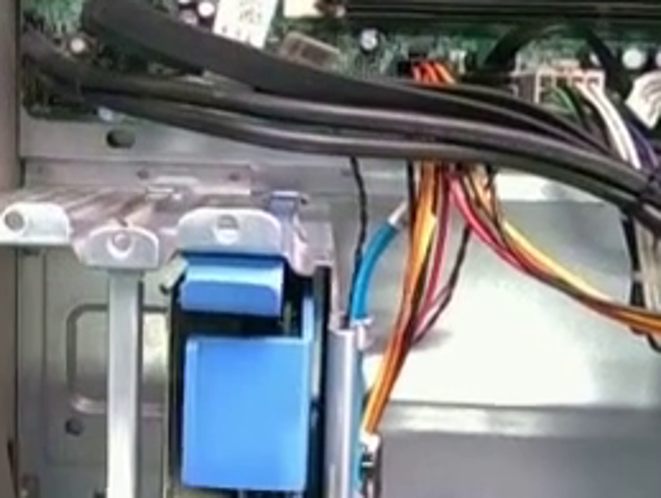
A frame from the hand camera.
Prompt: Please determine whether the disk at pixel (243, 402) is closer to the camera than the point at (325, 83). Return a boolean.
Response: True

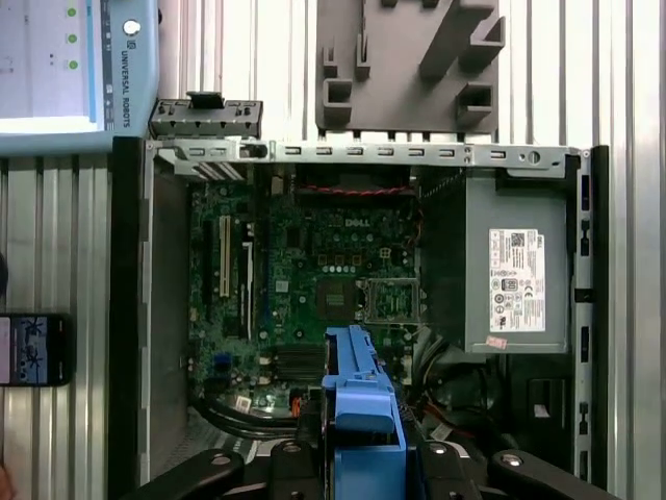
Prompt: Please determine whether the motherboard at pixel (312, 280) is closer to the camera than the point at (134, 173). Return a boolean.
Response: False

